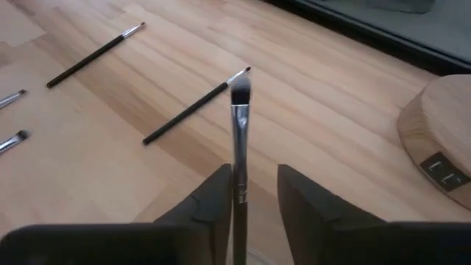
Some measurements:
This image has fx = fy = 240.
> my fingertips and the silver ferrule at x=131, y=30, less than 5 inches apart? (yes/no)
No.
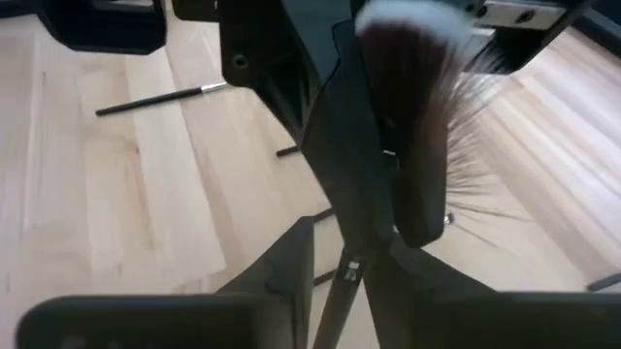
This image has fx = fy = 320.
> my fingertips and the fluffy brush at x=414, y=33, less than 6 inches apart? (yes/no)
Yes.
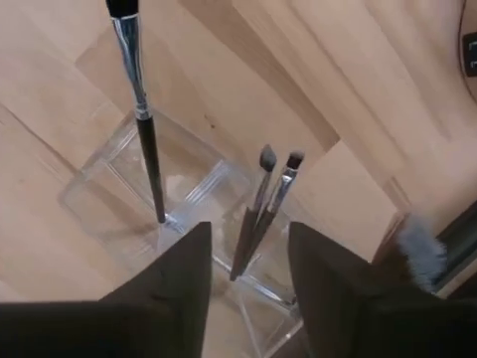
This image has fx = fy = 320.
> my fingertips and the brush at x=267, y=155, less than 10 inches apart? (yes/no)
Yes.
